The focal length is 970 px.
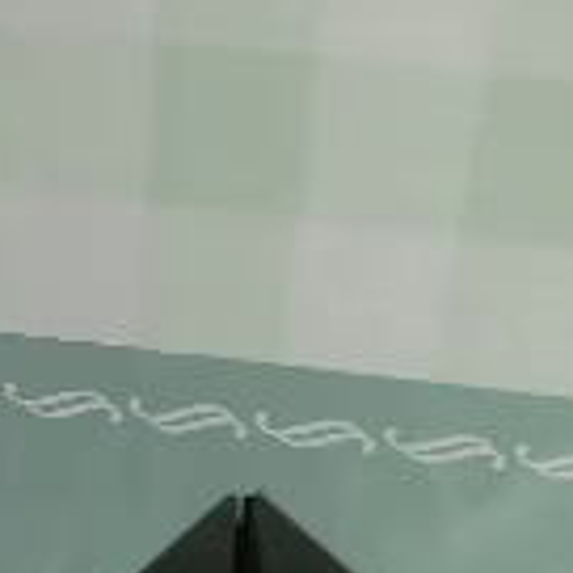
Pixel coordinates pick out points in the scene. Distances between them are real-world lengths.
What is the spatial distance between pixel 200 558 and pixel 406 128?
0.13m

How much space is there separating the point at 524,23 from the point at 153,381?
132 millimetres

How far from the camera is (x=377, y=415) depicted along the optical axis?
0.27 metres

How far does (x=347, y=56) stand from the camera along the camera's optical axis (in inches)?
9.39

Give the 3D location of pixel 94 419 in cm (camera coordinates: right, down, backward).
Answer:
(-5.5, 3.8, -27.1)

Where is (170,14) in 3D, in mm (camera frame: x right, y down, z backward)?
(-28, -66, -237)

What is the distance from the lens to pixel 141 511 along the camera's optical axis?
281mm

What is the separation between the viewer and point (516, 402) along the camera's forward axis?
0.27 metres

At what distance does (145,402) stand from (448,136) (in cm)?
10.9

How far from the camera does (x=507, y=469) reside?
0.898ft

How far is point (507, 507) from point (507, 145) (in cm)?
10.5

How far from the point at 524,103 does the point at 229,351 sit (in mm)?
99

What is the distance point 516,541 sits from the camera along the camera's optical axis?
0.923 feet

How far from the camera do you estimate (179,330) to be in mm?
262

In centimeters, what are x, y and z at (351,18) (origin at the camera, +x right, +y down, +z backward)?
(1.5, -6.4, -23.6)

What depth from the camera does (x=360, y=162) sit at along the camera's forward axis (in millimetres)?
247

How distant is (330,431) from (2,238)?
0.343 ft

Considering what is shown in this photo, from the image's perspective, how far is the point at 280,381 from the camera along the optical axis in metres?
0.27
